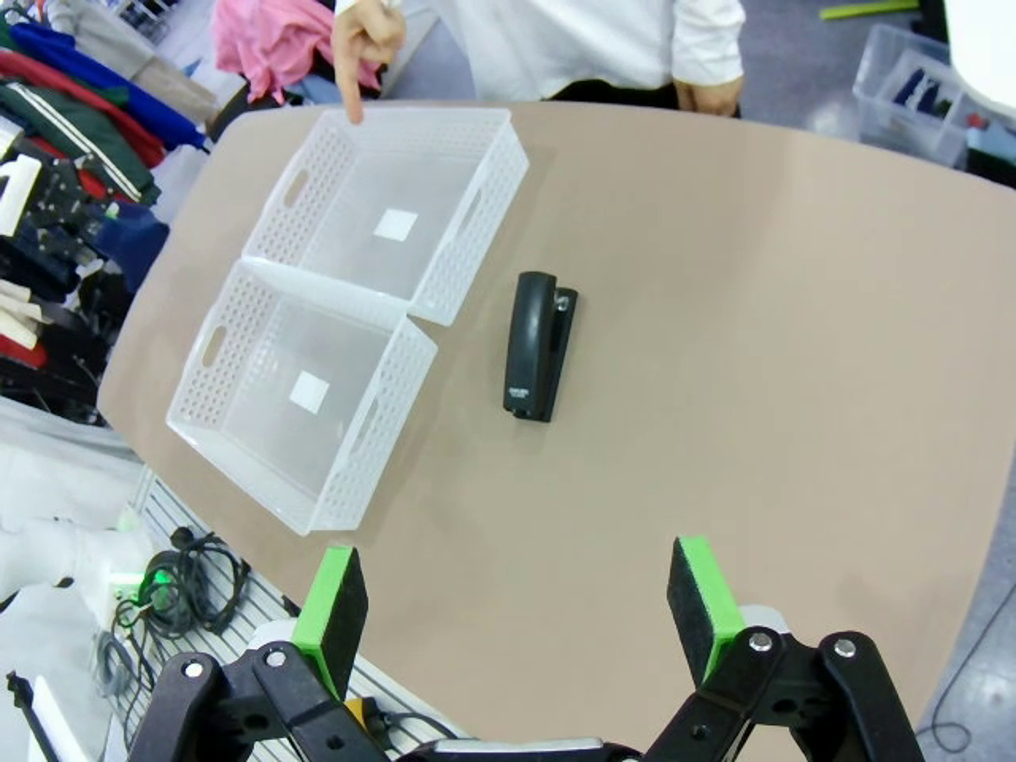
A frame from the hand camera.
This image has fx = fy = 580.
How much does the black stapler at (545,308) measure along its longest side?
~116mm
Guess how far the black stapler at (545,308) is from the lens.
~449mm
